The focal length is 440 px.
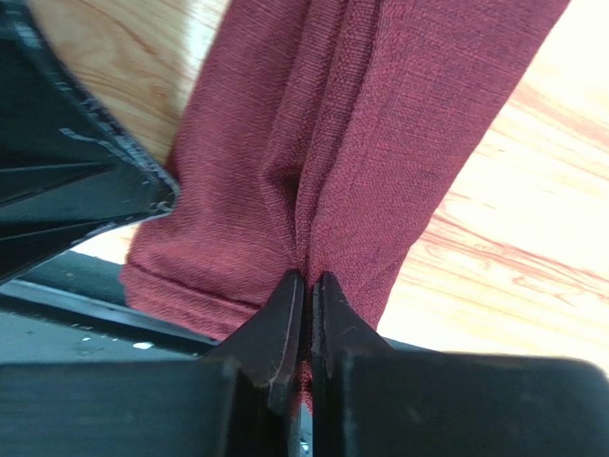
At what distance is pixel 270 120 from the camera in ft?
0.497

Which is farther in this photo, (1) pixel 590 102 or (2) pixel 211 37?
(1) pixel 590 102

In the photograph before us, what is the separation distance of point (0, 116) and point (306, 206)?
8.3 centimetres

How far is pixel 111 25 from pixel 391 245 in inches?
4.79

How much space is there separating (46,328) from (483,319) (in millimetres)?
205

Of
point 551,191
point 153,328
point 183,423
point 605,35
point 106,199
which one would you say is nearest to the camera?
point 183,423

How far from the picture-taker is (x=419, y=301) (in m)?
0.208

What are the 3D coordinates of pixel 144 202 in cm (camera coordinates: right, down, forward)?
(-5.3, -0.9, 14.6)

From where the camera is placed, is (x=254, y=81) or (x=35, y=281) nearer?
(x=254, y=81)

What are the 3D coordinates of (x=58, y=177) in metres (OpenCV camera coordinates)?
(-0.064, -0.013, 0.115)

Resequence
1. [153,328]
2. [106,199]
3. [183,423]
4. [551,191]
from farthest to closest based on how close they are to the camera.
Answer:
[153,328]
[551,191]
[106,199]
[183,423]

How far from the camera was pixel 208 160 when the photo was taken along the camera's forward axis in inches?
6.07

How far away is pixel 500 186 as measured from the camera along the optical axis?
18.1 cm

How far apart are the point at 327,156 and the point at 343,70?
0.026m

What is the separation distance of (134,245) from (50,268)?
0.046 meters

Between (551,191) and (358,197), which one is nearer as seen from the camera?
(358,197)

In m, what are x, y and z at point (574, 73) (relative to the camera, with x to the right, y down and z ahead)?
(0.099, -0.057, 0.159)

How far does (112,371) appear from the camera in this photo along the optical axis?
34 mm

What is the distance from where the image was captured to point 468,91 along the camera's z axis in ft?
0.482

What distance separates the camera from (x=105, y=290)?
0.640ft

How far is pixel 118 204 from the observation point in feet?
0.450

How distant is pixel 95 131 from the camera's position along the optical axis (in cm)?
11.5
